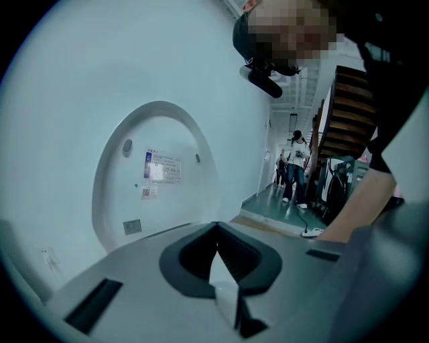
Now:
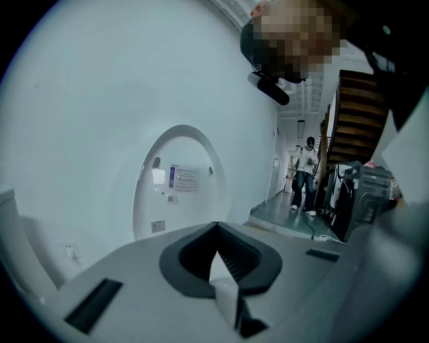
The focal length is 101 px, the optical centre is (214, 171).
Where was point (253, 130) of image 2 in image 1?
[245, 119]
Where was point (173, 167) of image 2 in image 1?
[149, 152]
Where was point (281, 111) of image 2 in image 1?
[273, 103]
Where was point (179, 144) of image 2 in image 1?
[159, 125]
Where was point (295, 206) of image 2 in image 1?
[286, 199]
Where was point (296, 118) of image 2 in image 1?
[289, 112]
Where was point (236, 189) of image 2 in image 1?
[227, 181]
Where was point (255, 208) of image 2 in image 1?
[246, 201]
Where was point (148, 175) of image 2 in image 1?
[116, 162]
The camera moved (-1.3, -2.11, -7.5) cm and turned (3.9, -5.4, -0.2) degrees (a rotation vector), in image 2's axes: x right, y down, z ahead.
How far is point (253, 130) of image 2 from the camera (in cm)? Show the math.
In image 1: (245, 119)
Lens distortion: too large to triangulate
Estimated depth ~ 102.5 cm
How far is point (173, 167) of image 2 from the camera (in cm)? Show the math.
In image 1: (149, 152)
Lens distortion: too large to triangulate
Estimated depth ~ 36.8 cm
